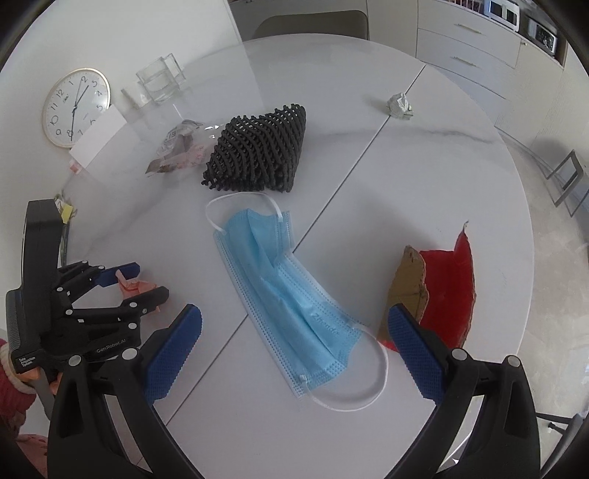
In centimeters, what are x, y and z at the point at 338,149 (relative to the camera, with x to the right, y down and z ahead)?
(5.1, -10.8, 24.3)

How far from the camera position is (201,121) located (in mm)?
335

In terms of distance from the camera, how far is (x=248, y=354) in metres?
0.168

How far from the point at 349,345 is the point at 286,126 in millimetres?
226

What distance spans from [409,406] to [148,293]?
24.4 cm

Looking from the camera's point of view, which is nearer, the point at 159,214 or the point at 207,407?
the point at 207,407

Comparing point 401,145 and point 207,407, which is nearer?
point 207,407

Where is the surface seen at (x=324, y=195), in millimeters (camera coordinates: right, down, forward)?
(30, -47, 219)

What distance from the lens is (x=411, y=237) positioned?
0.184 meters

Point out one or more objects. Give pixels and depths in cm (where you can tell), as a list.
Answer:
- small crumpled paper ball (399, 107): 23.6 cm
- black foam net (257, 151)
- white card (98, 136)
- glass jug (159, 79)
- blue face mask (290, 294): 14.8 cm
- round clock (74, 107)

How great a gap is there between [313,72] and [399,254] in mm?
388

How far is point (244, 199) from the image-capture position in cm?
23.5

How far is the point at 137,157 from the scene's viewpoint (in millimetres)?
342

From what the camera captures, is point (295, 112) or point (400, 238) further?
point (295, 112)

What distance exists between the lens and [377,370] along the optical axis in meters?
0.144

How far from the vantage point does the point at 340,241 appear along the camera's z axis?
0.195m

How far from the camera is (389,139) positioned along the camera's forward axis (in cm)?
23.8

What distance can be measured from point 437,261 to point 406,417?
0.423 feet
